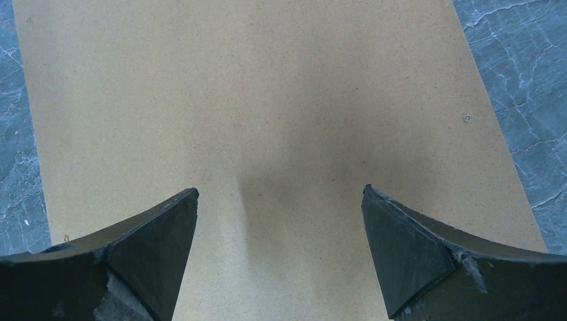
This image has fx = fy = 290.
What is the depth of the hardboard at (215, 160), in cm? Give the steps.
Actual size ≈ 32.2 cm
Opposite edges: (40, 160), (511, 160)
Size in the image = 511 - 40 = 471 px
Depth = focal length * actual size / size in the image = 290 * 32.2 / 471 = 19.8 cm
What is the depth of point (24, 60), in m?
0.238
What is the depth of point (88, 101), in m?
0.220
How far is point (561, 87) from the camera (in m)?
0.150
